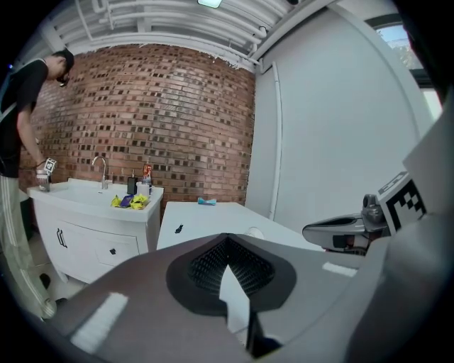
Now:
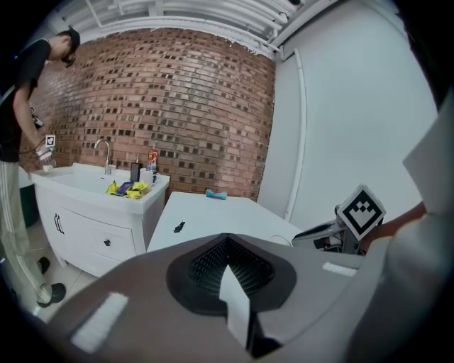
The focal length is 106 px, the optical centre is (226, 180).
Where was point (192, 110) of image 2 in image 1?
[180, 126]
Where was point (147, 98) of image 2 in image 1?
[139, 116]
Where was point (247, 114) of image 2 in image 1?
[230, 127]
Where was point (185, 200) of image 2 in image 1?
[181, 208]
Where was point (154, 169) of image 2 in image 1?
[149, 182]
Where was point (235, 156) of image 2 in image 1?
[221, 165]
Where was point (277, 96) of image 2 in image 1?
[257, 108]
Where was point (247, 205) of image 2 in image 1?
[237, 209]
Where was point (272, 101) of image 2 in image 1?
[252, 112]
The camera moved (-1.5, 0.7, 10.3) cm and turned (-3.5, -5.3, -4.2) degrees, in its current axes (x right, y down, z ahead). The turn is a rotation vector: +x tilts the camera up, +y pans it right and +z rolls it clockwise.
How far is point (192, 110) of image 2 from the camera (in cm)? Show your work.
Same point in image 1: (180, 126)
Lens distortion: too large to triangulate
Estimated depth ~ 74.0 cm
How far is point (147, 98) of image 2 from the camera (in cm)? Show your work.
Same point in image 1: (139, 116)
Lens distortion: too large to triangulate
Estimated depth ~ 60.7 cm
